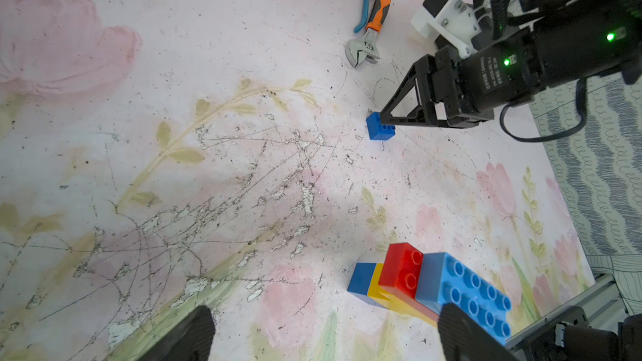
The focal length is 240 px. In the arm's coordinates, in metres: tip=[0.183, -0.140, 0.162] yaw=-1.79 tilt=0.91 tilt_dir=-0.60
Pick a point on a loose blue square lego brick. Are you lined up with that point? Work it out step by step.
Loose blue square lego brick: at (379, 128)
Spot straight below the gripper: (257, 294)
Offset right in the picture ≈ 0.140 m
Offset up in the picture ≈ 0.193 m
Picture right, in the arm's axes = (cos(yaw), sin(yaw)) = (cos(-1.79), sin(-1.79)) = (-0.217, -0.976)
Picture up, in the arm's axes = (-sin(yaw), cos(yaw)) = (0.976, -0.217)
Move = offset right * picture right + offset up * picture up = 0.140 * (-0.217, -0.976) + 0.193 * (0.976, -0.217) = (0.158, -0.179) m
Goal = tip + move = (0.183, -0.140) + (0.158, -0.179) = (0.341, -0.319) m
Length of the move = sqrt(0.158^2 + (-0.179)^2) = 0.239 m
Lined up (within 0.02 m)? 0.239 >= 0.02, so no
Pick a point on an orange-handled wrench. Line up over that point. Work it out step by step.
Orange-handled wrench: at (373, 22)
Spot straight below the gripper: (257, 294)
Offset right in the picture ≈ 0.146 m
Offset up in the picture ≈ 0.383 m
Picture right, in the arm's axes = (cos(yaw), sin(yaw)) = (cos(-1.79), sin(-1.79)) = (-0.217, -0.976)
Picture up, in the arm's axes = (-sin(yaw), cos(yaw)) = (0.976, -0.217)
Move = offset right * picture right + offset up * picture up = 0.146 * (-0.217, -0.976) + 0.383 * (0.976, -0.217) = (0.342, -0.226) m
Goal = tip + move = (0.183, -0.140) + (0.342, -0.226) = (0.525, -0.366) m
Length of the move = sqrt(0.342^2 + (-0.226)^2) = 0.410 m
Lined up before moving (within 0.02 m)? 0.410 >= 0.02, so no
